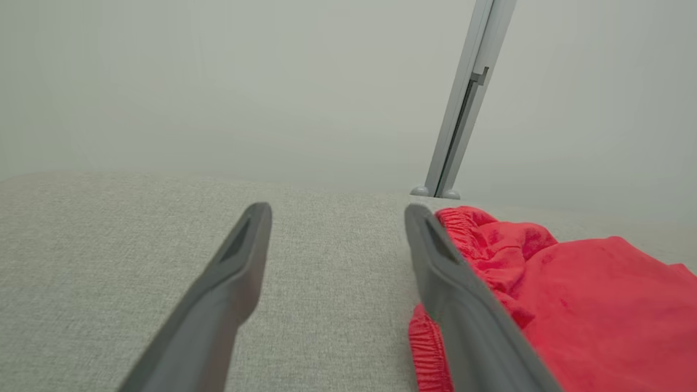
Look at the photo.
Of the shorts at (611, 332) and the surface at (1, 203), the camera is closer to the shorts at (611, 332).
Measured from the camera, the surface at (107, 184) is 40.0 cm away.
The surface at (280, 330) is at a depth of 23.8 cm.
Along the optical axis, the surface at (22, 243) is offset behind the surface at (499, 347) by 22.6 cm.
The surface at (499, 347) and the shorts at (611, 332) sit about 25.0 cm from each other.
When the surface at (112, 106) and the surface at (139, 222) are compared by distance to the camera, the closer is the surface at (139, 222).
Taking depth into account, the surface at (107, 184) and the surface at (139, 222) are 11.0 cm apart.
